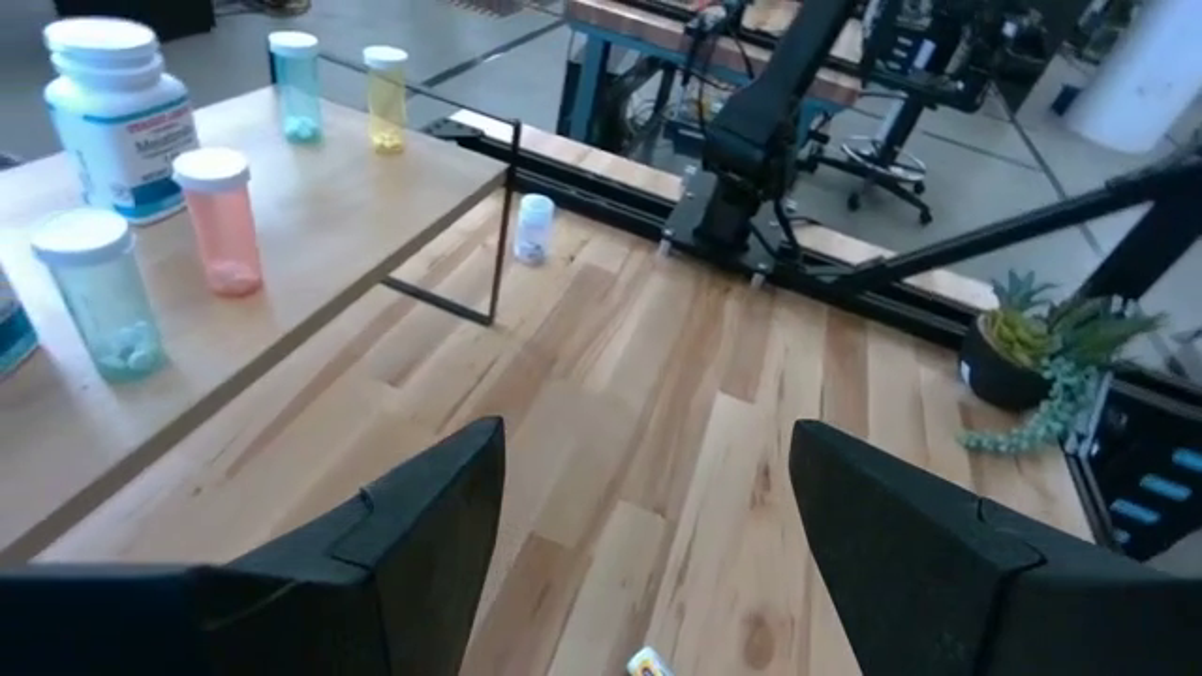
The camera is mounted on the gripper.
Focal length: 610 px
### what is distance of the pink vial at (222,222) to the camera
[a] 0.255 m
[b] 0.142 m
a

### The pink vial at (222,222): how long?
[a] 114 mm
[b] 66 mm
b

